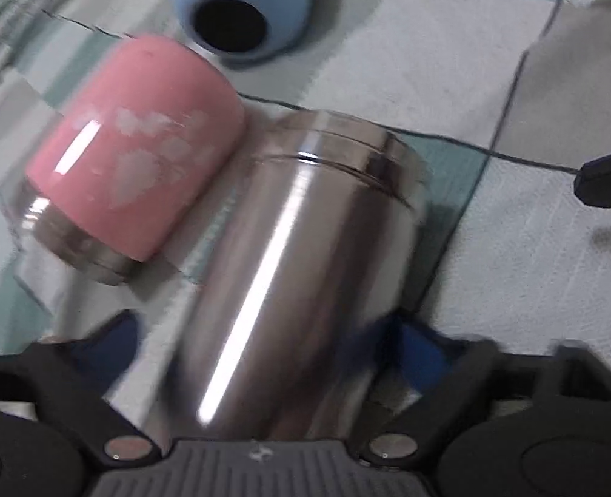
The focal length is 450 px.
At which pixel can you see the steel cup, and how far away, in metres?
[296, 261], 0.123 metres

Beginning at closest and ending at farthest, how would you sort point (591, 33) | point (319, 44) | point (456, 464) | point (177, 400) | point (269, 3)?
1. point (456, 464)
2. point (177, 400)
3. point (591, 33)
4. point (269, 3)
5. point (319, 44)

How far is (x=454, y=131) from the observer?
6.92 inches

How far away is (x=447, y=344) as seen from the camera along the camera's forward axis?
113 mm

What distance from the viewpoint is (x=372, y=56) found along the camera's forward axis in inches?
8.47

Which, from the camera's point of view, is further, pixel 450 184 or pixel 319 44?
pixel 319 44

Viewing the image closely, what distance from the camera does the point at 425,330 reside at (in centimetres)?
12.5

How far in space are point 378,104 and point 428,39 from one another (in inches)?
1.82

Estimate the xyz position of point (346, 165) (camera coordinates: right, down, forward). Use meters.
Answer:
(0.012, -0.024, 0.130)

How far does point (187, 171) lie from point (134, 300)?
73mm

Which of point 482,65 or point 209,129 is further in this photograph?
point 209,129

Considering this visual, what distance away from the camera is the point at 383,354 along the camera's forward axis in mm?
137

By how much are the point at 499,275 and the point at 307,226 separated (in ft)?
0.233

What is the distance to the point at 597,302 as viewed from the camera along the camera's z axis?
0.411 feet

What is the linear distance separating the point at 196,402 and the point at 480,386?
71 millimetres

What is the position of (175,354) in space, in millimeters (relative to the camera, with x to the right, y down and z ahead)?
(-37, 31, 125)

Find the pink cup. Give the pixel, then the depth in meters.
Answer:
[137,175], 0.189 meters

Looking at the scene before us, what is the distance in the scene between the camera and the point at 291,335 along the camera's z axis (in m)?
0.116

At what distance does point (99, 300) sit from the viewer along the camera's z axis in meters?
0.230
